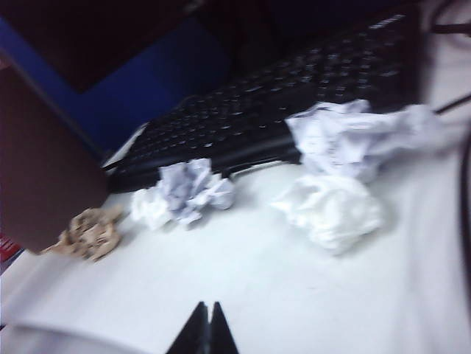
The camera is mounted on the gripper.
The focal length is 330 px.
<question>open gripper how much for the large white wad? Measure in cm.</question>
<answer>About 4.6 centimetres, judging by the image.</answer>
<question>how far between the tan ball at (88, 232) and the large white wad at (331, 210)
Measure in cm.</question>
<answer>It comes to 28.7 centimetres.</answer>
